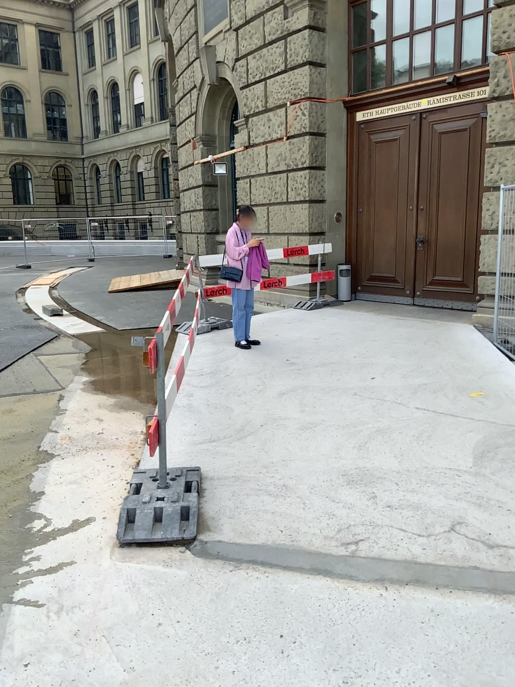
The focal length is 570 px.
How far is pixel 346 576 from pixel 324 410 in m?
2.07

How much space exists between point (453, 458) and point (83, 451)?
2.57m

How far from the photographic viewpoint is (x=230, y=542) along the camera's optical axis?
2842mm

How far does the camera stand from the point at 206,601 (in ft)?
7.96

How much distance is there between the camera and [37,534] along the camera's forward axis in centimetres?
296

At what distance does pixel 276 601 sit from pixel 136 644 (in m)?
0.60

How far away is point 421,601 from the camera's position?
2441mm

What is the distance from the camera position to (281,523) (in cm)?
300

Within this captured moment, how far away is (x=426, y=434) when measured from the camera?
13.4 ft

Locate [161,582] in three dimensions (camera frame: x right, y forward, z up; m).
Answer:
(-0.44, 2.55, -1.07)

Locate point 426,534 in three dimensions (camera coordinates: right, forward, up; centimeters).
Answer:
(85, 289, -97)

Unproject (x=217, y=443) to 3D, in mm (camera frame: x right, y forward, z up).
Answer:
(-293, 4047, -718)

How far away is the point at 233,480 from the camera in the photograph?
3.49 m

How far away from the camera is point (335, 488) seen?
3359mm

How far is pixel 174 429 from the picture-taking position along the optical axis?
169 inches

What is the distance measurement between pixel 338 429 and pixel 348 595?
183cm

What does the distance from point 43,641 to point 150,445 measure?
3.70 ft
